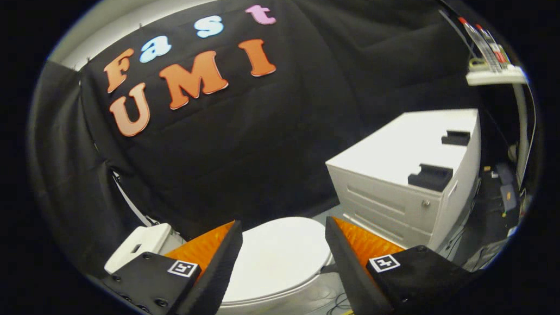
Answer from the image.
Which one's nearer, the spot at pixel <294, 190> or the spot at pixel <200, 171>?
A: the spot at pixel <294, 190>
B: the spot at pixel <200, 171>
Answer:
B
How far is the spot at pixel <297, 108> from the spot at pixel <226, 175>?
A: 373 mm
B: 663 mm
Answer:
B
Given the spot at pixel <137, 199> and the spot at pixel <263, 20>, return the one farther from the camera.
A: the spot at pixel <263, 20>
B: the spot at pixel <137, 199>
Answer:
B
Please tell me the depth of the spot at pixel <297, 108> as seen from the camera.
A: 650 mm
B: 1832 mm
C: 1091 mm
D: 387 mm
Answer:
C
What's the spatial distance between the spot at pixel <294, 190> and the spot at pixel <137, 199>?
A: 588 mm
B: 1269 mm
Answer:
B
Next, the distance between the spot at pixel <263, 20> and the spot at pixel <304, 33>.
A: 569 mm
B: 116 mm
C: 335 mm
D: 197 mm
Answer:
C
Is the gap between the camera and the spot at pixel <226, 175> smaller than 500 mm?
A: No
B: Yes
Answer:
A
